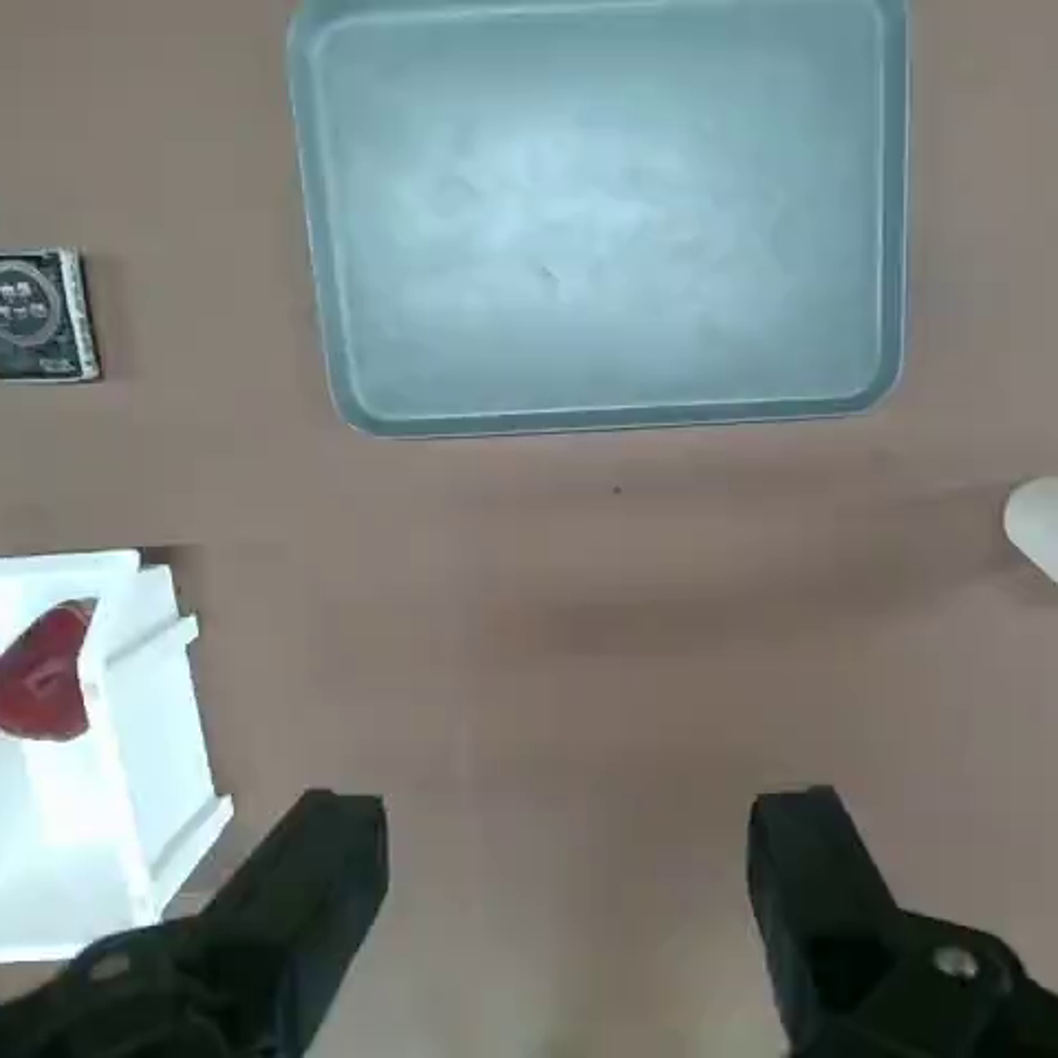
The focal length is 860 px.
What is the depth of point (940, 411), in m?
0.53
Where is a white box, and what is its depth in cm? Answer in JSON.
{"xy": [56, 847], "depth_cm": 59.7}
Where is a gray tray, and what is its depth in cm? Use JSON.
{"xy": [594, 214], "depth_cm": 50.5}
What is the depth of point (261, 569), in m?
0.56
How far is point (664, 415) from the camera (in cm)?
53.3
